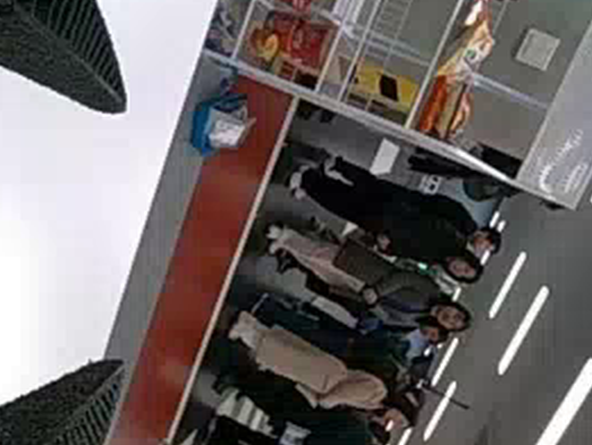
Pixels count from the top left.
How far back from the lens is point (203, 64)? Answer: Approximately 2.02 metres
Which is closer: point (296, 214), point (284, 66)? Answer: Point (284, 66)
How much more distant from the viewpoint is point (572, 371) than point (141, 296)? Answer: Approximately 1.65 metres
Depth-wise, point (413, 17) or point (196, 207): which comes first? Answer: Point (413, 17)
